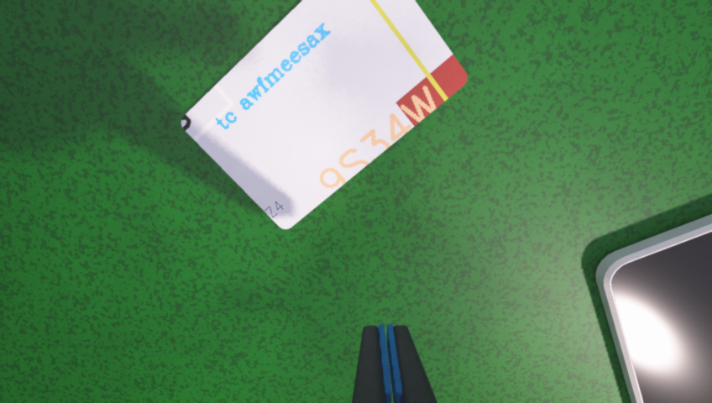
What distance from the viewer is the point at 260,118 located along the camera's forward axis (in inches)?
5.18

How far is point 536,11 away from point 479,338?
126 millimetres

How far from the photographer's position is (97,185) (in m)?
0.14

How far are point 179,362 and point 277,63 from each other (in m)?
0.13

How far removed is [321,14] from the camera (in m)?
0.12

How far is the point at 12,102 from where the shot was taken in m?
0.13

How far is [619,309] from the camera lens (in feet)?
0.49

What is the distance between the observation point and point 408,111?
0.13 metres

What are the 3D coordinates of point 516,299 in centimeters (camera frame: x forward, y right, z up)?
(15.6, 6.6, -4.0)

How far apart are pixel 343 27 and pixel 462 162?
0.06m

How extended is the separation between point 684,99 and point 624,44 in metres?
0.03

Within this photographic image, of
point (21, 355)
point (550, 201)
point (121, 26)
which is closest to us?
point (121, 26)

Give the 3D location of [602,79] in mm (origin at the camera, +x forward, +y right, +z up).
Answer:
(129, 83, 41)

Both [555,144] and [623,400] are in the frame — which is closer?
[555,144]

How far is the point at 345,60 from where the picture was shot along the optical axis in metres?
0.13

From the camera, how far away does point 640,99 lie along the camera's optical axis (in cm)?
13.1

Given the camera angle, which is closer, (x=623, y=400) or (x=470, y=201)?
(x=470, y=201)
